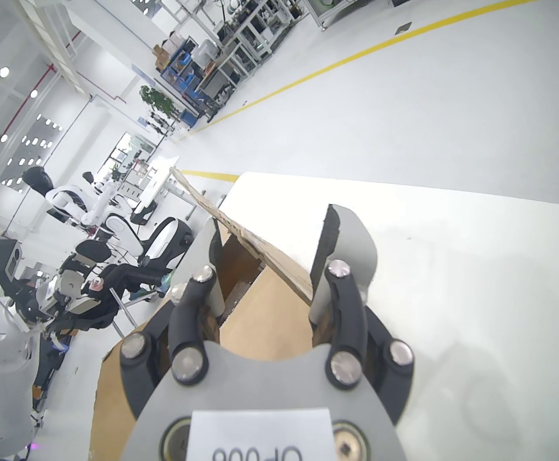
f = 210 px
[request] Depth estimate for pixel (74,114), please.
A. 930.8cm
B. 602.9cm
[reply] B. 602.9cm
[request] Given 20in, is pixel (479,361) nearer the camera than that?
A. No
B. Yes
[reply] B. Yes
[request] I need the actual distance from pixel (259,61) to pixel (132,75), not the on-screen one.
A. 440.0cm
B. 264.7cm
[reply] A. 440.0cm
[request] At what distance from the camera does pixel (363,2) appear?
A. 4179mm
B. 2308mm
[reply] B. 2308mm
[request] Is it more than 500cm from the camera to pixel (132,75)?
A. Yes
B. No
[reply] A. Yes
